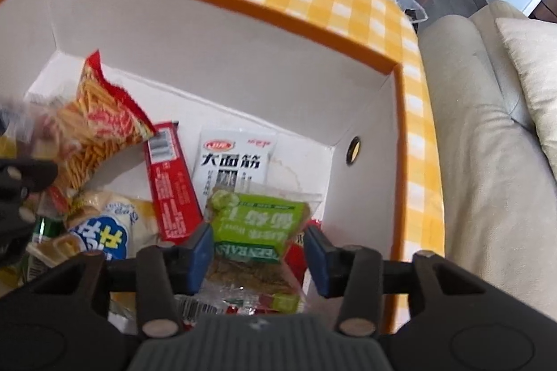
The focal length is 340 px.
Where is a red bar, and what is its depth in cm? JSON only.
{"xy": [171, 182], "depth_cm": 20.9}
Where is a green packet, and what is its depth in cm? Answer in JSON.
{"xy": [260, 227], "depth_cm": 17.8}
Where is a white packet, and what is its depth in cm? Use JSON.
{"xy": [233, 160], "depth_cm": 24.3}
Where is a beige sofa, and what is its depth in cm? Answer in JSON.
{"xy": [511, 142], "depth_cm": 42.1}
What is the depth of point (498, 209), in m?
0.38
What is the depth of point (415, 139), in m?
0.34
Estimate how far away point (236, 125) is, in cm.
28.8
